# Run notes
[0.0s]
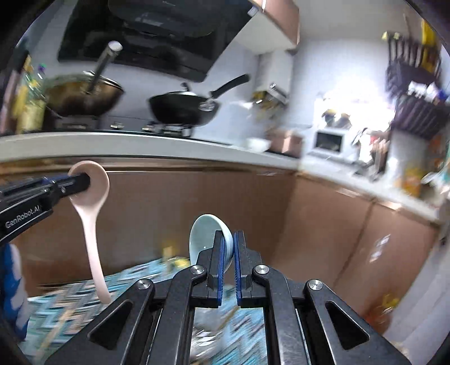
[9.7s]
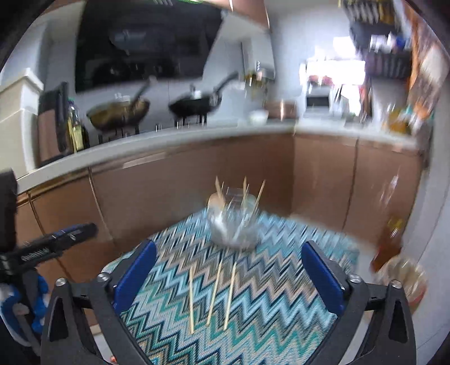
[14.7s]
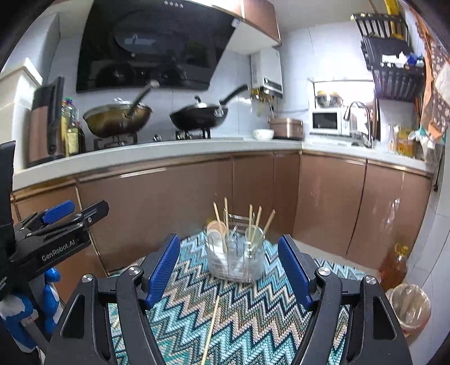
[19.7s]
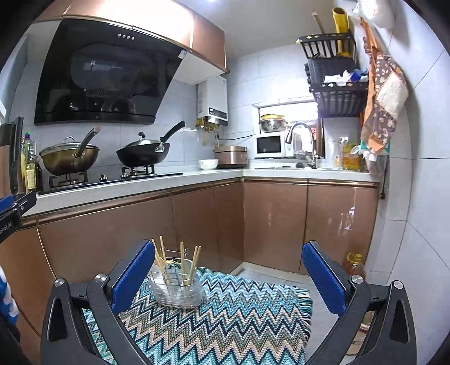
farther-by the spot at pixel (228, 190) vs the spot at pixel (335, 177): 22.4 cm
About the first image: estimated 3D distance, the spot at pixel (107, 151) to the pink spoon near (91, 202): 20.3 cm
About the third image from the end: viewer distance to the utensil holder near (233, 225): 45.8 cm
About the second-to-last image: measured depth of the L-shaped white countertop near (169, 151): 49.8 cm
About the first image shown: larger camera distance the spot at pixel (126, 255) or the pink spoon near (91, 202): The spot at pixel (126, 255)
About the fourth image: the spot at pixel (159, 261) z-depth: 42.0 cm
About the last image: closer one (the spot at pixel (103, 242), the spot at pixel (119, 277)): The spot at pixel (119, 277)
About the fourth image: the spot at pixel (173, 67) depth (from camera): 86.5 cm
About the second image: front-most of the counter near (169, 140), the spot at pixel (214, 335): The spot at pixel (214, 335)
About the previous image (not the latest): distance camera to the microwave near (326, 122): 127.8 cm
